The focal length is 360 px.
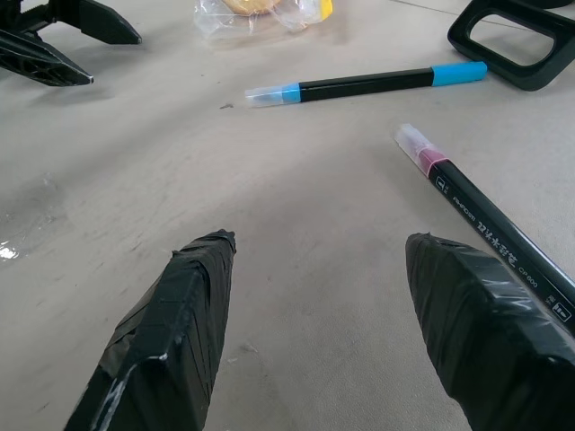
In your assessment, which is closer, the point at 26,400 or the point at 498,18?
the point at 26,400

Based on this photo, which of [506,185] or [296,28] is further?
[296,28]

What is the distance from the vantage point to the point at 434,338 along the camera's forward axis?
85mm

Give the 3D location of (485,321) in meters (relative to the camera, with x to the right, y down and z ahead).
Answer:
(0.036, 0.019, 0.063)

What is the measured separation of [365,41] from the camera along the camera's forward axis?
0.27m

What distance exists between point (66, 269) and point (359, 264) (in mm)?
123

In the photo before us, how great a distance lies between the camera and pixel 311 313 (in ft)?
0.41

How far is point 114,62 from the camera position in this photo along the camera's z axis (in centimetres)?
28.9

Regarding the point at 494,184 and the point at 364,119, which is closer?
the point at 494,184

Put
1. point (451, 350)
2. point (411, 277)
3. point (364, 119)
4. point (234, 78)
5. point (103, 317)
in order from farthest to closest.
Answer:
1. point (234, 78)
2. point (364, 119)
3. point (103, 317)
4. point (411, 277)
5. point (451, 350)

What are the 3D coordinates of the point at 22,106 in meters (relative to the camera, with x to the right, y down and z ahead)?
(-0.190, -0.080, 0.253)

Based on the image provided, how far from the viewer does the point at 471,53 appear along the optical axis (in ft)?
0.75

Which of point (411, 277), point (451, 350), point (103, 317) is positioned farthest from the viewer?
point (103, 317)

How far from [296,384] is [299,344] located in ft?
0.04

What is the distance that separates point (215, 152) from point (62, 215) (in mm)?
82

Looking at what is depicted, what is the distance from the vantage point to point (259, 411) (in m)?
0.10

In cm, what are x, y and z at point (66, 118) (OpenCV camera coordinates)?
(-14.7, -6.6, 23.6)

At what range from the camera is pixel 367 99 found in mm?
216

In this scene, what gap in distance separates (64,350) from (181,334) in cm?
9.3

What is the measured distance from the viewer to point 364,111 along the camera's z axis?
206 mm

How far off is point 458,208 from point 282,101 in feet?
0.40

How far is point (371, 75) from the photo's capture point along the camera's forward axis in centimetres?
21.9

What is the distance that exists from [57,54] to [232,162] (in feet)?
0.50
